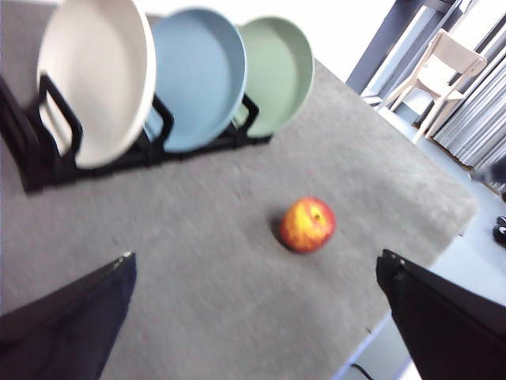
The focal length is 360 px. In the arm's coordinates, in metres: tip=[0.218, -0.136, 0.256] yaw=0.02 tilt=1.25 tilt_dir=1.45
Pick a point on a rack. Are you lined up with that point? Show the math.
Rack: pixel (47, 157)
Where the gripper would land if lowered straight down: below the image
Gap right in the image ≈ -0.171 m
Gap up in the image ≈ 0.255 m
Image right, in the arm's axes = (cos(yaw), sin(yaw)) = (cos(0.02), sin(0.02)) = (1.000, 0.020)
Image up, in the arm's axes = (-sin(yaw), cos(yaw)) = (-0.020, 1.000)
Move = gap right × image right + gap up × image up = -0.171 × (1.000, 0.020) + 0.255 × (-0.020, 1.000) = (-0.176, 0.252) m
Target = tip + move = (0.218, -0.136) + (-0.176, 0.252) = (0.042, 0.116) m
Distance to move = √((-0.176)² + 0.252²) = 0.307 m
Lined up (within 0.02 m)? 0.307 ≥ 0.02, so no
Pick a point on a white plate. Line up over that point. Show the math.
White plate: pixel (98, 76)
Where the gripper would land if lowered straight down: below the image
Gap right in the image ≈ -0.152 m
Gap up in the image ≈ 0.346 m
Image right, in the arm's axes = (cos(yaw), sin(yaw)) = (cos(0.02), sin(0.02)) = (1.000, 0.020)
Image up, in the arm's axes = (-sin(yaw), cos(yaw)) = (-0.020, 1.000)
Move = gap right × image right + gap up × image up = -0.152 × (1.000, 0.020) + 0.346 × (-0.020, 1.000) = (-0.159, 0.343) m
Target = tip + move = (0.218, -0.136) + (-0.159, 0.343) = (0.059, 0.207) m
Distance to move = √((-0.159)² + 0.343²) = 0.378 m
Lined up before the move (within 0.02 m)? 0.378 ≥ 0.02, so no
